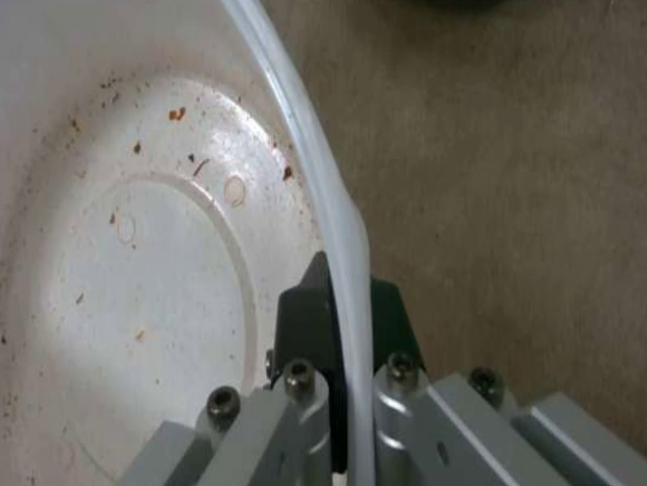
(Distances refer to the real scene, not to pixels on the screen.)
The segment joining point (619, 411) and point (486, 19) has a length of 51.9cm.
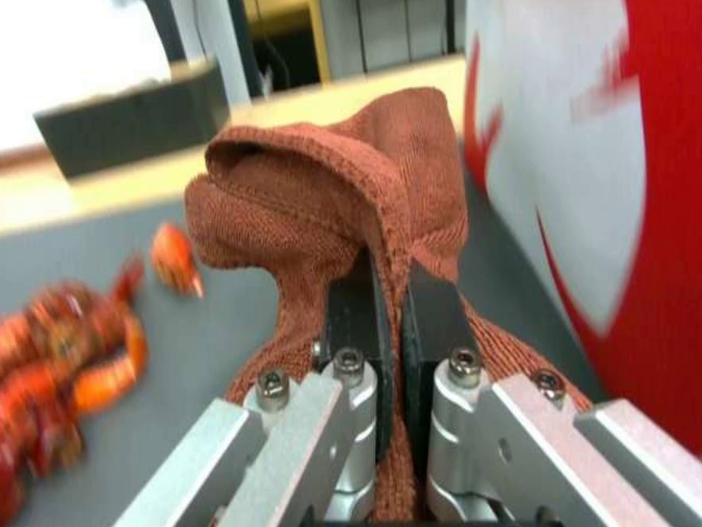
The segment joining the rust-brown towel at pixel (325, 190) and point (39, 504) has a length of 16.7cm.
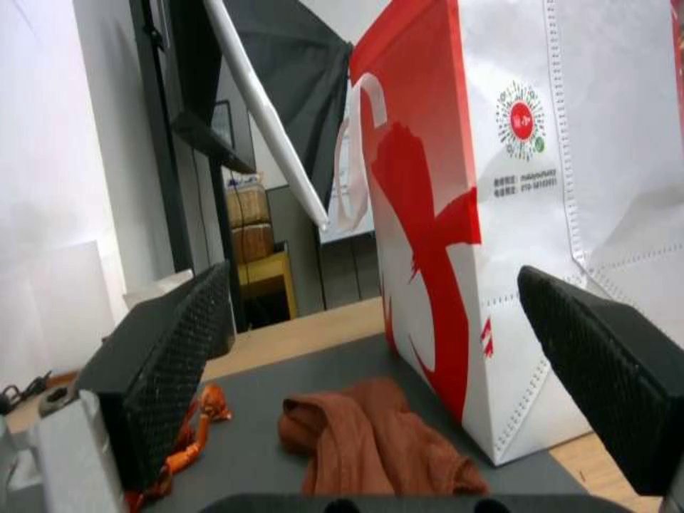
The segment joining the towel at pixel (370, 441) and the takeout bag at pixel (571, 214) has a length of 20.4cm.
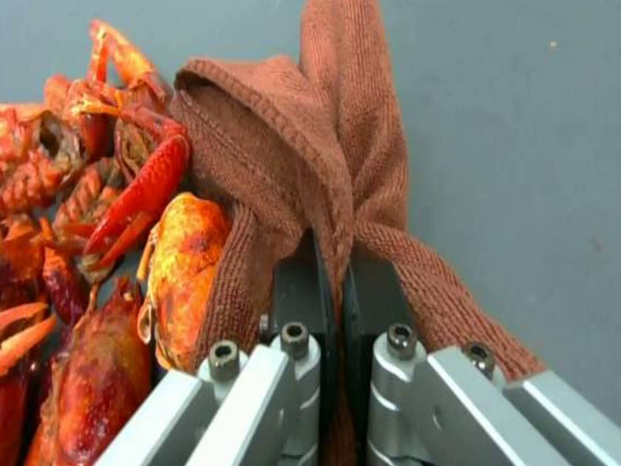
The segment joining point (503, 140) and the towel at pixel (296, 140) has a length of 10.9cm.
